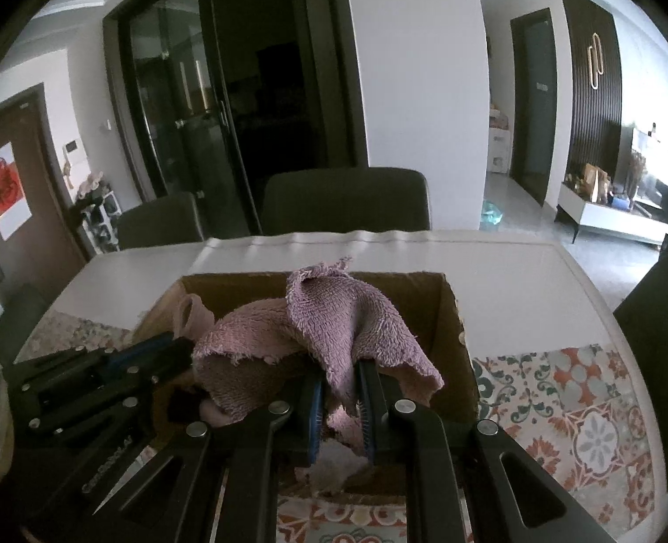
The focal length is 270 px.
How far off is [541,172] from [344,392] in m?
3.108

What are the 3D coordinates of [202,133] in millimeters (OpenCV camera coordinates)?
(-787, -827, 1334)

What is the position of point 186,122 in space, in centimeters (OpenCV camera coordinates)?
(-89.5, -91.4, 129.3)

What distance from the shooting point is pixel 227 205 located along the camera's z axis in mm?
1628

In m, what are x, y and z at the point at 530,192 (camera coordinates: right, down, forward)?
(2.187, -0.908, 2.357)

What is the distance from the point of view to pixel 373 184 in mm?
529

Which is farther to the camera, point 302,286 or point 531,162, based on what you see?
point 531,162

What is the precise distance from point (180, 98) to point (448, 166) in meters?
1.567

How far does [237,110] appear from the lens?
1.251 metres

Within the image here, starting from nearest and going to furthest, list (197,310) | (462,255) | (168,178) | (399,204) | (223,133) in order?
1. (197,310)
2. (462,255)
3. (399,204)
4. (223,133)
5. (168,178)

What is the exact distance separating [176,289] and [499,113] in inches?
149.07

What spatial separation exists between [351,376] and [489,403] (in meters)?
0.232

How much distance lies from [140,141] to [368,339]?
204.2cm

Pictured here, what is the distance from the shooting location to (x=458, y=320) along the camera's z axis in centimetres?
14.3

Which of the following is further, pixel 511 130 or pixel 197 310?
pixel 511 130

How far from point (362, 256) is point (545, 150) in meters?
2.769

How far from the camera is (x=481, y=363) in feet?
0.894

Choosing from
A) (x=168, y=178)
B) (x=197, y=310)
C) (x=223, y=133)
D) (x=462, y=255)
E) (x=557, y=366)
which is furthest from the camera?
(x=168, y=178)

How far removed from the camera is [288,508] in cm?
17.6

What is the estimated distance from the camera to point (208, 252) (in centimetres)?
56.7

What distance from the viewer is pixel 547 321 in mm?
295

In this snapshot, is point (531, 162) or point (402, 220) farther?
point (531, 162)

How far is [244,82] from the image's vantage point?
1.152 metres
